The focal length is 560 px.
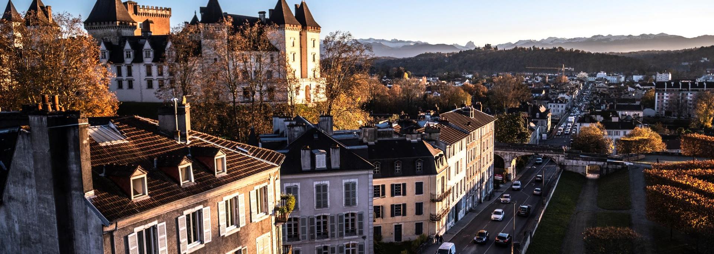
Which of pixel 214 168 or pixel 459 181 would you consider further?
pixel 459 181

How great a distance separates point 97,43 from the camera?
261ft

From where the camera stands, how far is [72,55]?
53156mm

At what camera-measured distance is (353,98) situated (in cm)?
7981

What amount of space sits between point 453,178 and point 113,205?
131 ft

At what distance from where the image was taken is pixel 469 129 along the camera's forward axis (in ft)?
209

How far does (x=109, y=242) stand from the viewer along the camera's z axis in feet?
63.8

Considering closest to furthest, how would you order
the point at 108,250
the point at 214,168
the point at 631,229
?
the point at 108,250 → the point at 214,168 → the point at 631,229

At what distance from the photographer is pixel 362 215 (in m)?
39.6

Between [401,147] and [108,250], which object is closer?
[108,250]

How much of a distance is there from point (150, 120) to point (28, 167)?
7.88 metres

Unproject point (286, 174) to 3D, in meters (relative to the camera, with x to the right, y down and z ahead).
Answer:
(-4.67, 3.12, 37.28)

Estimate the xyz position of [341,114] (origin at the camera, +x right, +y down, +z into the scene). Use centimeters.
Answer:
(-203, -160, 7219)

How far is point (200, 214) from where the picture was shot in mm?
23672

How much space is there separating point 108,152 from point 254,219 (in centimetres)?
788

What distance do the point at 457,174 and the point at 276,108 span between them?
79.4ft

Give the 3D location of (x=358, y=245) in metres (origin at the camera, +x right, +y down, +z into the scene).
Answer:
(0.12, 8.51, 40.44)

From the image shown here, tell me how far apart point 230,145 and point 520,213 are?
4136 centimetres

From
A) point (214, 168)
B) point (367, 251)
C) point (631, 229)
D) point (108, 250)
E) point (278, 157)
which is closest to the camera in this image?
point (108, 250)

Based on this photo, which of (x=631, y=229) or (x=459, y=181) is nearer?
(x=631, y=229)

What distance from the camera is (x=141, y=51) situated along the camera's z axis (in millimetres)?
78750

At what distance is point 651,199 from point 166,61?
56.3 meters

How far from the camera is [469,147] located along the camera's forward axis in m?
63.0
